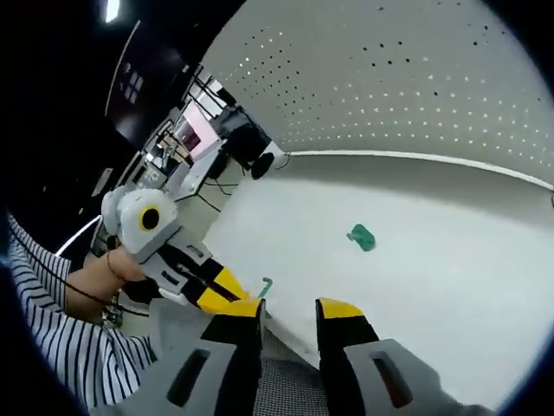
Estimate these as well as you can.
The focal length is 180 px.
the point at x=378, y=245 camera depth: 9.1 inches
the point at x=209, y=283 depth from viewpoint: 6.2 inches
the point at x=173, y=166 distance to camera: 149.8 inches
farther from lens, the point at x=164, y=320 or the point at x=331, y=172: the point at x=331, y=172
